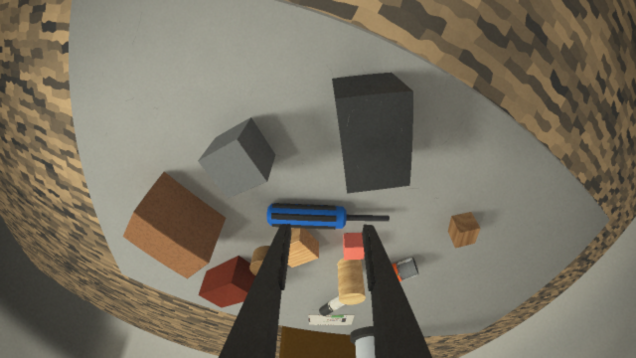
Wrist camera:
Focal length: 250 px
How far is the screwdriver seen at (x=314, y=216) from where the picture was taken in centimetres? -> 23.5 cm
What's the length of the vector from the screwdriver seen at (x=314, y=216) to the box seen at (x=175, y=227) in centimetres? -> 13.5 cm
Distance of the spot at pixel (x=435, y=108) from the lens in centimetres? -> 18.9 cm
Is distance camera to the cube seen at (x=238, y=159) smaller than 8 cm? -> no
